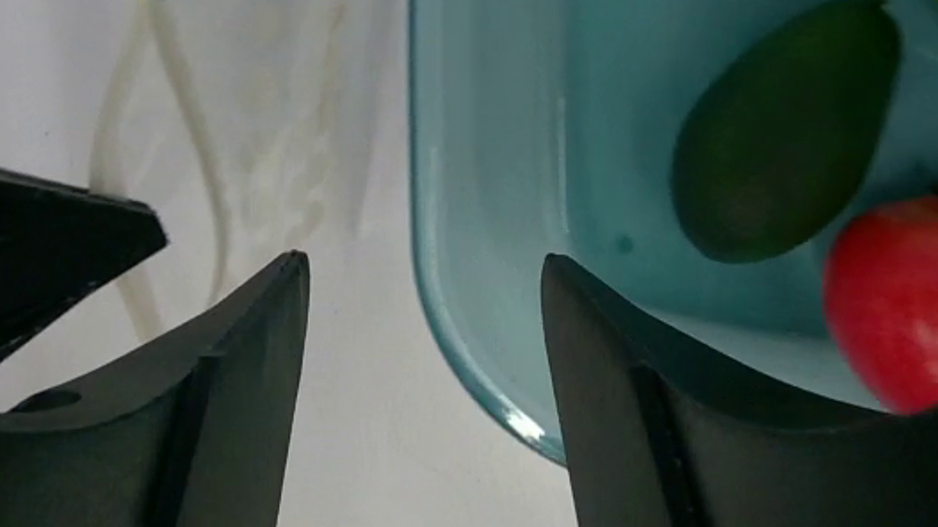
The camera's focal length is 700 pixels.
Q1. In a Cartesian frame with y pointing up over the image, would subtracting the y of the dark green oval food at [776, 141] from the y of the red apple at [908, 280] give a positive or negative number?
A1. negative

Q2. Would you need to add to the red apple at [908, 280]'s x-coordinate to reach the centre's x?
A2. no

